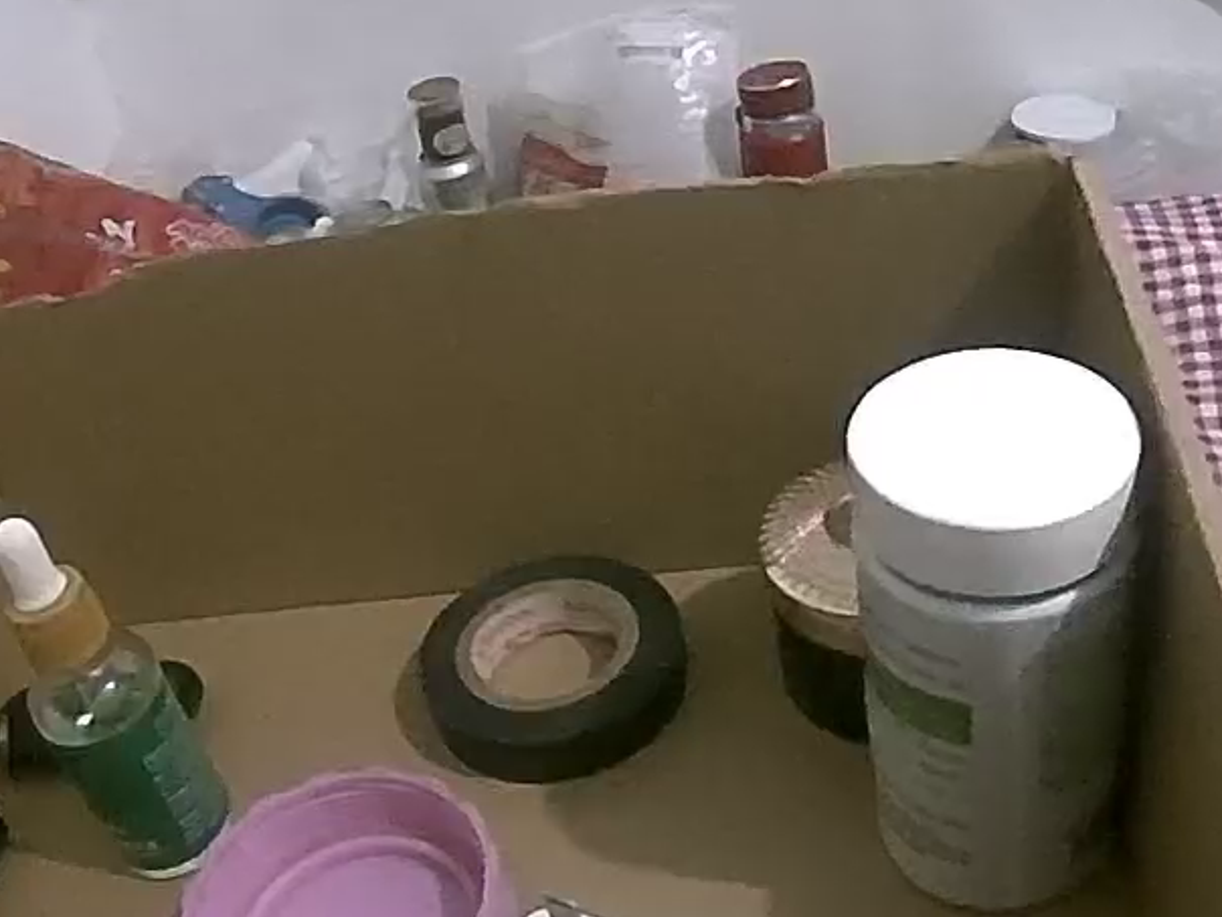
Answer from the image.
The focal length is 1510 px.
Q: how wide would u say the white cylindrical container at (990, 464) is
[cm]
A: ~4.7 cm
